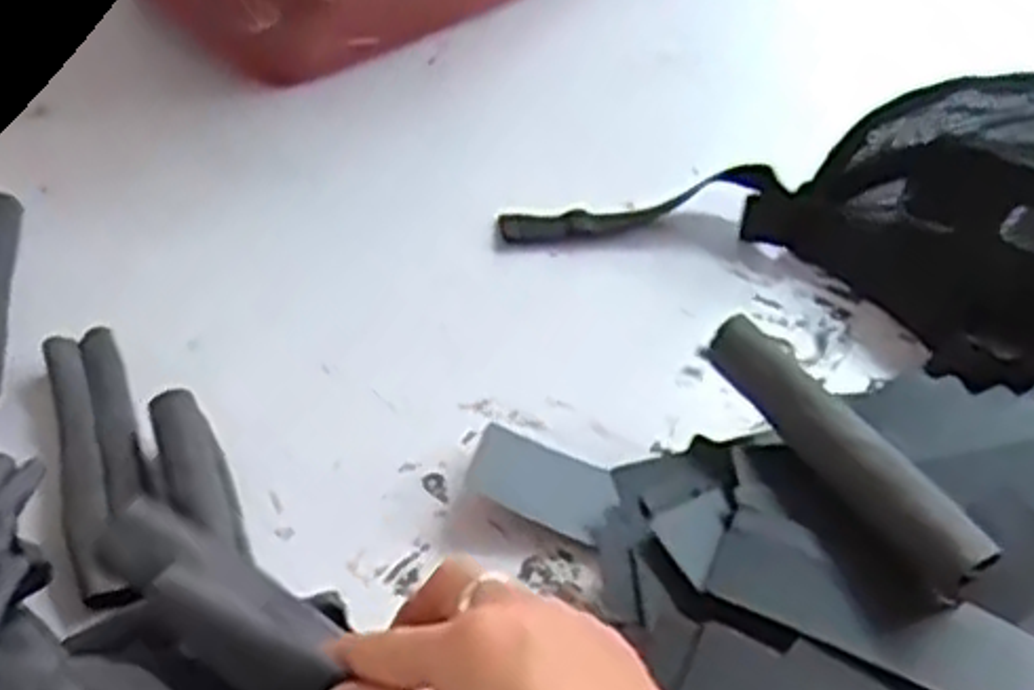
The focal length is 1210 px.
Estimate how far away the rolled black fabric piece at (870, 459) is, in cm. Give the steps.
Opposite edges: (721, 324), (975, 579)
True size ~ 15.0 cm
Size in the image = sqrt((975 - 721)**2 + (579 - 324)**2) = 360 px
Depth = focal length * true size / size in the image = 1210 * 15.0 / 360 = 50.4 cm
